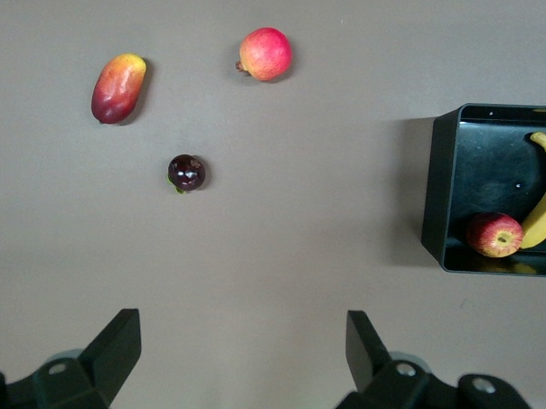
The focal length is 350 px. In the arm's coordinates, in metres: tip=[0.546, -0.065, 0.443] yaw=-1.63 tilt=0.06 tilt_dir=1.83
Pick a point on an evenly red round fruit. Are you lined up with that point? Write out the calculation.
Evenly red round fruit: at (265, 50)
Spot straight below the gripper: (273, 204)
Error right in the picture ≈ -0.006 m
Error up in the picture ≈ 0.237 m
Picture right, in the arm's axes = (cos(yaw), sin(yaw)) = (cos(-1.63), sin(-1.63)) = (-0.059, -0.998)
Picture up, in the arm's axes = (-sin(yaw), cos(yaw)) = (0.998, -0.059)
Move = error right × picture right + error up × picture up = -0.006 × (-0.059, -0.998) + 0.237 × (0.998, -0.059) = (0.237, -0.008) m
New position = tip + move = (0.546, -0.065) + (0.237, -0.008) = (0.783, -0.073) m
Distance to move = √(0.237² + (-0.008)²) = 0.237 m
Lined up (within 0.02 m)? 0.237 ≥ 0.02, so no
